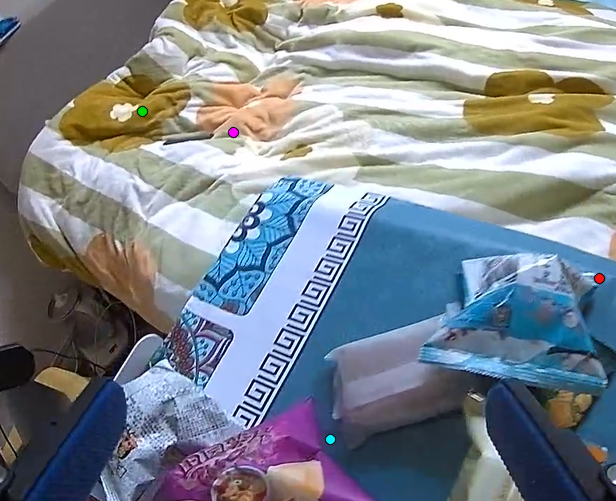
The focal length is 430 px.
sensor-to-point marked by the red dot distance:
271 mm
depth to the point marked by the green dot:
908 mm
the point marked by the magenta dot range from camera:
885 mm
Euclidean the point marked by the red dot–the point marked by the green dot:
948 mm
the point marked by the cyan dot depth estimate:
266 mm
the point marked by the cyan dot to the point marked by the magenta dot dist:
748 mm
